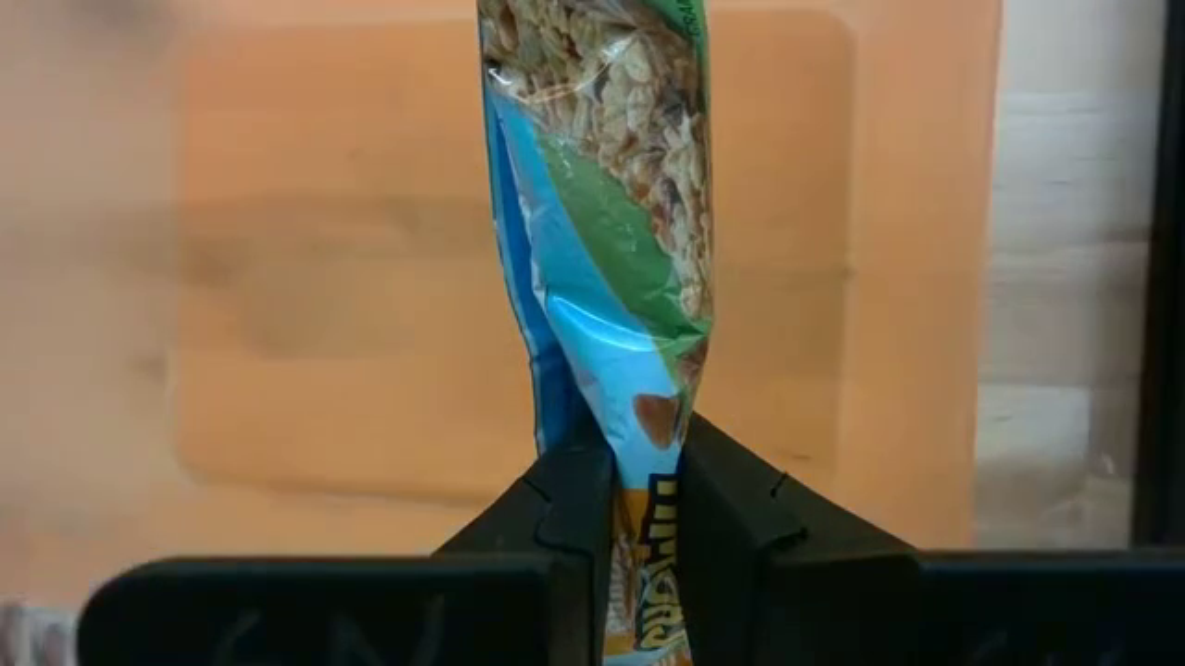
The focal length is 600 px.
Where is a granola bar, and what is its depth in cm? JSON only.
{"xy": [602, 278], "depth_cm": 8.4}
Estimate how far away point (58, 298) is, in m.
0.225
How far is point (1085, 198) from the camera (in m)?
0.171
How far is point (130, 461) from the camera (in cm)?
22.4
